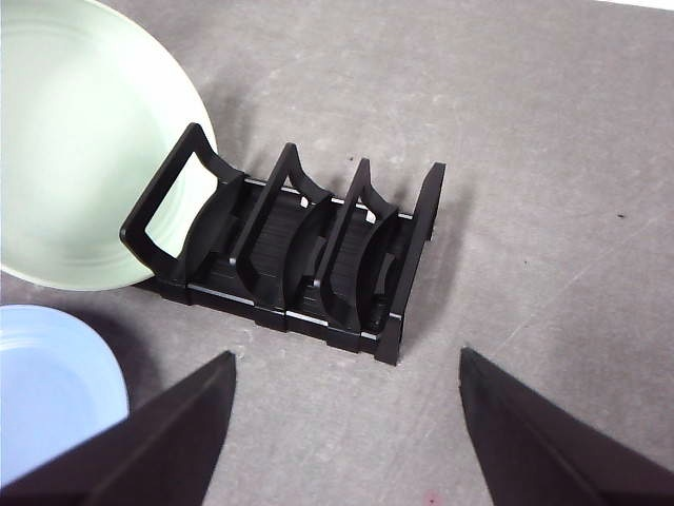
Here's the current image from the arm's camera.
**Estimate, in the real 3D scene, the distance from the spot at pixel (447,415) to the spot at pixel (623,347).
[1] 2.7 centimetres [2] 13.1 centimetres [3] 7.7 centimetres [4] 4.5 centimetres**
2

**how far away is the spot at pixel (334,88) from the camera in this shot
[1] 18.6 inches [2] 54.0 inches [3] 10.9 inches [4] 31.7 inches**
1

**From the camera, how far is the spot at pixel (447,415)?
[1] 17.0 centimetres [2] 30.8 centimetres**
2

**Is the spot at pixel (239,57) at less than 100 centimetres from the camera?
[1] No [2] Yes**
2

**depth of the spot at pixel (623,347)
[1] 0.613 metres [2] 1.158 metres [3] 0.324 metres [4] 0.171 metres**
3

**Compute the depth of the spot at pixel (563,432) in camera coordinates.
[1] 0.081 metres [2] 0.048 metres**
1

